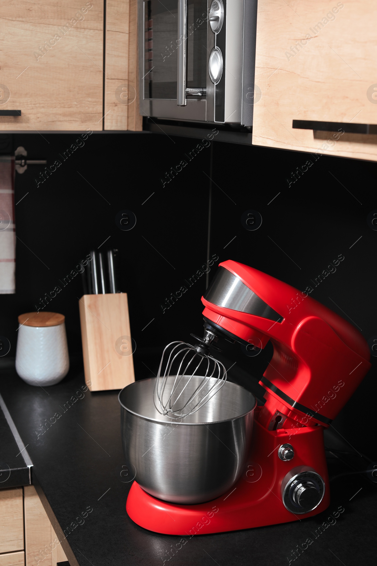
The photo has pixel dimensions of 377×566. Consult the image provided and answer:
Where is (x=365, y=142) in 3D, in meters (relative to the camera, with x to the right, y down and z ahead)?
(0.19, -0.15, 0.60)

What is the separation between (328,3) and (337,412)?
645 millimetres

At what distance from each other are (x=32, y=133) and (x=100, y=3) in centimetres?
45

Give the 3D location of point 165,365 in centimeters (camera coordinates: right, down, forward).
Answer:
(-7, 25, 170)

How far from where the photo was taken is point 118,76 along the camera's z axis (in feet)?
4.18

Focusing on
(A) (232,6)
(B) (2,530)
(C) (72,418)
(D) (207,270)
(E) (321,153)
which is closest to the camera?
(E) (321,153)

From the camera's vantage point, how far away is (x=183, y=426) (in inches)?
33.6

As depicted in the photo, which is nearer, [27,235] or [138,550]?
[138,550]

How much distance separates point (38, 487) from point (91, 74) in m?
0.88

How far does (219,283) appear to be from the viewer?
922 mm

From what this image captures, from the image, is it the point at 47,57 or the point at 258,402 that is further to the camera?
the point at 258,402

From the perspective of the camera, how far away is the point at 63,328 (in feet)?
5.09

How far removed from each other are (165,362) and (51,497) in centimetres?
71

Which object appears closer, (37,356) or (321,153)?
(321,153)

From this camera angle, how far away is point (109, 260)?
5.43ft

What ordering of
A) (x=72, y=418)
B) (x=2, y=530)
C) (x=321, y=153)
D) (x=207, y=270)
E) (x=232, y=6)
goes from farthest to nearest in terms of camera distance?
(x=207, y=270)
(x=72, y=418)
(x=2, y=530)
(x=232, y=6)
(x=321, y=153)

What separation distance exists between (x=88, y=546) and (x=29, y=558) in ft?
1.14

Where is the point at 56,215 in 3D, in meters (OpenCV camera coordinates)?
(-0.39, -0.20, 1.65)

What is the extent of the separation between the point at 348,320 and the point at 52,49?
0.86 m

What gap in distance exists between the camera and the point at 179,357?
1757 millimetres

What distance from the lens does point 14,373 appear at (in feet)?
5.36

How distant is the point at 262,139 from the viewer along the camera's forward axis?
0.80 meters

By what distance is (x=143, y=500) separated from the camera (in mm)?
955
